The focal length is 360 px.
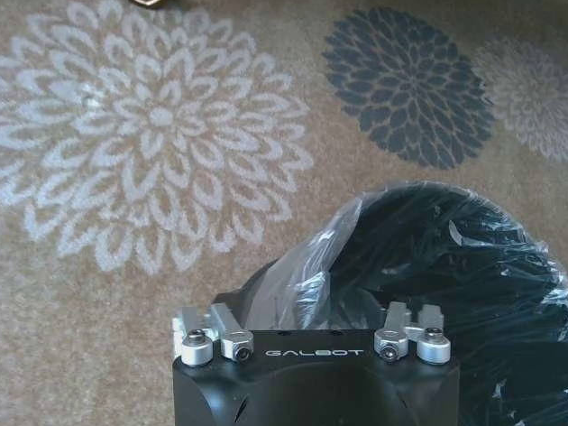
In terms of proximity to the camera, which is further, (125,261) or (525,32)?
(525,32)

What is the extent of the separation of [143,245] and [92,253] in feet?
0.185

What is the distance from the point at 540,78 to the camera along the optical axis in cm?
82.2

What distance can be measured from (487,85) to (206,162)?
0.631 metres

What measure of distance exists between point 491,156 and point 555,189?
0.158 m

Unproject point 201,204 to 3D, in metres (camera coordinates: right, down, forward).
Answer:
(-0.109, -0.011, 0.471)

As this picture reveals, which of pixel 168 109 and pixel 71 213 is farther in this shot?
pixel 168 109

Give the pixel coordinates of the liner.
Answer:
(427, 266)

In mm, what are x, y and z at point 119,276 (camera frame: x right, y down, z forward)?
(-191, 74, 410)

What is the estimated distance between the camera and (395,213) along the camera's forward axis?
244 millimetres

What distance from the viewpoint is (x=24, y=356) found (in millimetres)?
357

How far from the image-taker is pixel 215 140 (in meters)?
0.510

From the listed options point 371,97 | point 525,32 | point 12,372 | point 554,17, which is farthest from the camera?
point 554,17

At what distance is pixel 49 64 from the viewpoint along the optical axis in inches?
18.66

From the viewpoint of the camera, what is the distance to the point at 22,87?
1.485 feet

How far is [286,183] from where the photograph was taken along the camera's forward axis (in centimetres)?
52.1

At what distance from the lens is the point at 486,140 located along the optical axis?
690mm

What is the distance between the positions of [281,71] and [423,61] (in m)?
0.317
